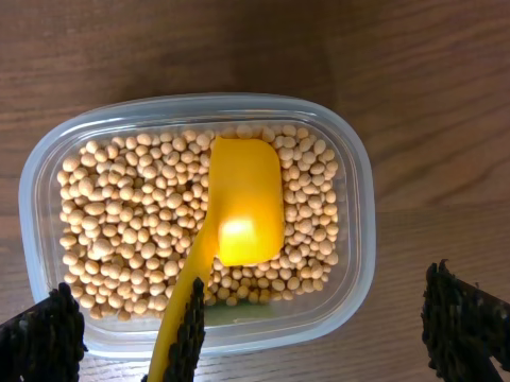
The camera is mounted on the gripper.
**Question:** how far forward must the claw go to be level with the yellow scoop
A: 277mm B: 27mm C: 128mm D: 59mm
**Answer:** D

**Question:** how far forward must the claw go to be level with the bowl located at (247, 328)
A: 25mm B: 11mm C: 53mm D: 116mm
**Answer:** C

**Question:** need to line up on the bowl, how much each way
A: 2mm to the right, 61mm down B: 2mm to the right, 61mm up
**Answer:** A

